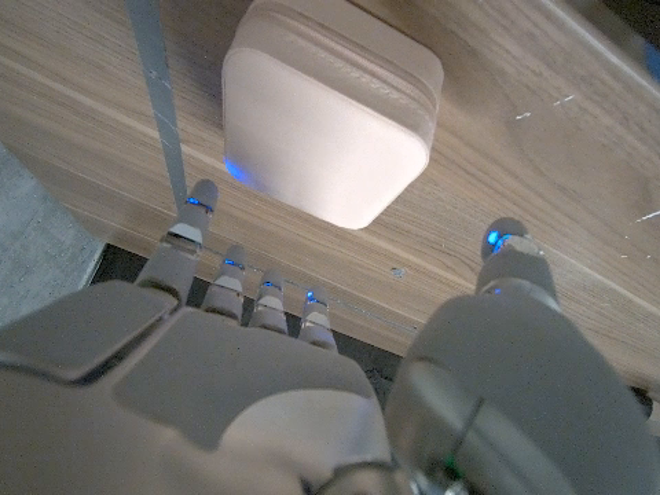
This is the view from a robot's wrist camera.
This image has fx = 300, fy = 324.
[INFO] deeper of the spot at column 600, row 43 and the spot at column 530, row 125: the spot at column 530, row 125
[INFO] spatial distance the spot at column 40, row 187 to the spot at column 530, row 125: 60.7 cm
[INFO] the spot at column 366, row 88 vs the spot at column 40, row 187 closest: the spot at column 366, row 88
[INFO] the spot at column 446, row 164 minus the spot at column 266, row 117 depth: 5.3 cm
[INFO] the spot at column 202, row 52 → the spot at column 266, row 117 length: 7.8 cm
